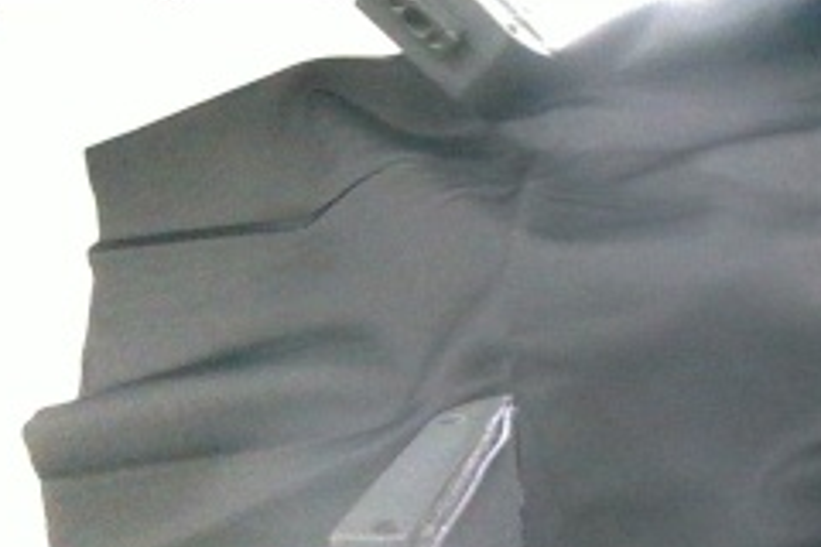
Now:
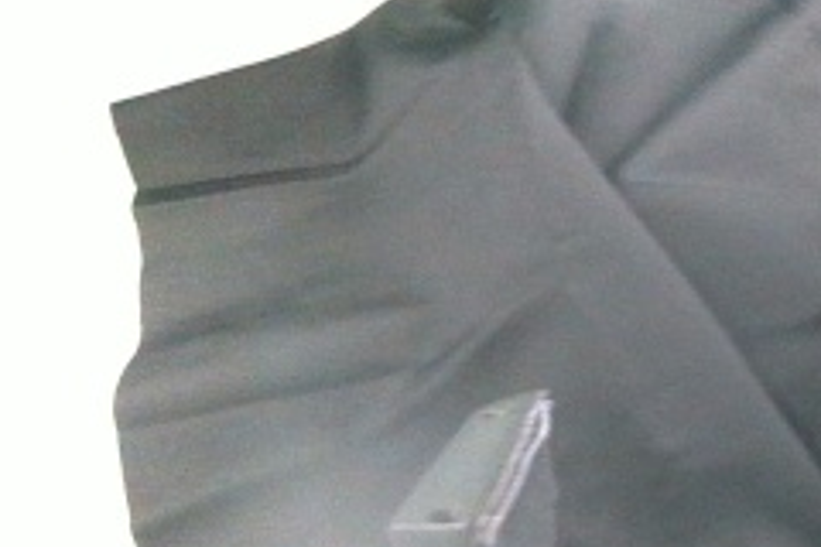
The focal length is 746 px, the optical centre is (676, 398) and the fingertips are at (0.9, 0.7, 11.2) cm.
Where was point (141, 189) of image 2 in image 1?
[103, 239]
